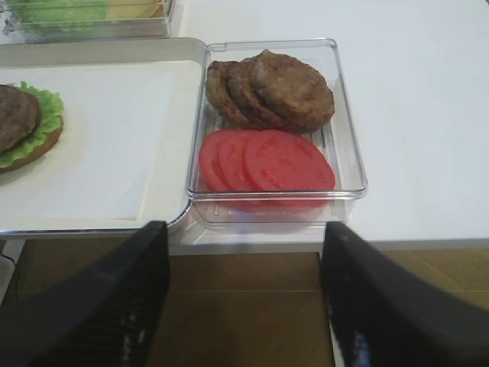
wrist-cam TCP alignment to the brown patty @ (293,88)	4 cm right and 1 cm up.
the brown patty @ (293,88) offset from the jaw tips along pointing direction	24 cm.
